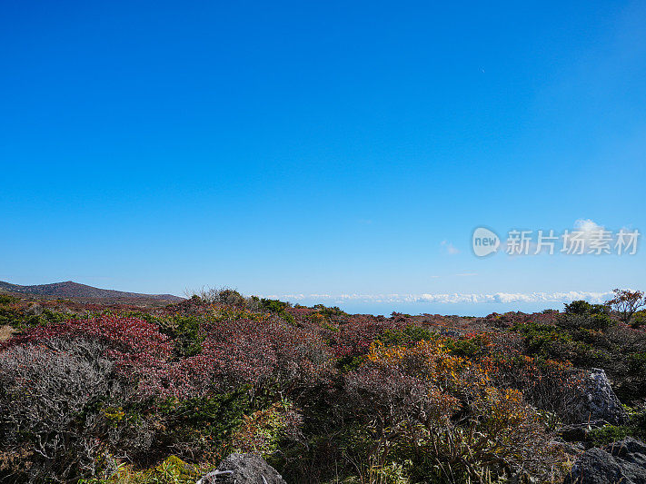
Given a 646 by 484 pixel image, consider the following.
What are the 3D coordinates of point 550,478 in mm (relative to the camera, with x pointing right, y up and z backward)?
(3204, -3366, -4462)

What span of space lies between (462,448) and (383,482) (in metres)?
1.37

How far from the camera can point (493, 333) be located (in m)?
11.2

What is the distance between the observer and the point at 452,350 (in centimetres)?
834

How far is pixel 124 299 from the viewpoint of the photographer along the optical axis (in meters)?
50.3

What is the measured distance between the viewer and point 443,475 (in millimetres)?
4944

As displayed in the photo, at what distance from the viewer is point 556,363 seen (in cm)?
721

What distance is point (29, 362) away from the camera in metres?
4.50

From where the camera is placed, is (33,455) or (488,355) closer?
(33,455)

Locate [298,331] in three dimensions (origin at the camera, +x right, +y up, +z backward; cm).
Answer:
(-74, -266, -890)

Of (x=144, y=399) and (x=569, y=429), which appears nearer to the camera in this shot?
(x=144, y=399)

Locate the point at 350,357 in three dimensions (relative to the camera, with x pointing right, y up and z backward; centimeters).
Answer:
(69, -307, -807)

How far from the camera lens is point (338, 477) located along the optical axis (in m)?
5.05

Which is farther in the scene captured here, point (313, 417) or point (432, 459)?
point (313, 417)

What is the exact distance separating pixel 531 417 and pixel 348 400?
3065mm

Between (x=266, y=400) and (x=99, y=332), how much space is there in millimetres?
3593

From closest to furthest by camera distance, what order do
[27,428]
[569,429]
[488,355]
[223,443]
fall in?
[27,428] < [223,443] < [569,429] < [488,355]

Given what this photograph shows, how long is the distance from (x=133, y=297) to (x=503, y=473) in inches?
2672

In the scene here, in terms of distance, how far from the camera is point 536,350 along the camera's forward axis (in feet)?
29.6

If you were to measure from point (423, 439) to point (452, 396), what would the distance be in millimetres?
937

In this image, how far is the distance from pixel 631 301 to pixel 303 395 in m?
25.0

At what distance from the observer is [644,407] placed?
22.7 ft

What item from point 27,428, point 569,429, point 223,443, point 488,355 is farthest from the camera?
point 488,355
